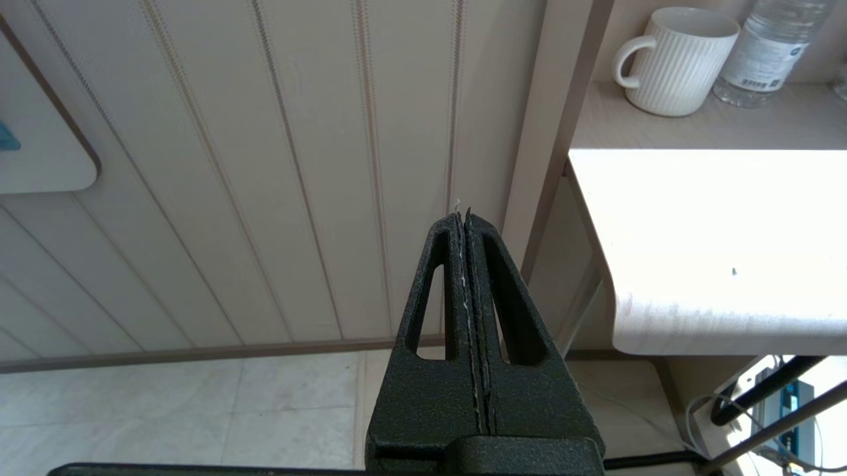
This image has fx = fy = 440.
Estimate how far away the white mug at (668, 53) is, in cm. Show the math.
Physical size ≈ 10.6 cm
Opposite edges: (637, 37), (715, 79)
Apparent size = √((715 - 637)² + (79 - 37)²) = 89 px
Distance from the camera = focal length · physical size / apparent size = 440 · 10.6 / 89 = 52.4 cm
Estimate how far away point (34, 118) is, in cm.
62.9
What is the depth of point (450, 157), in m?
0.736
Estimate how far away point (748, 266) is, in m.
0.391
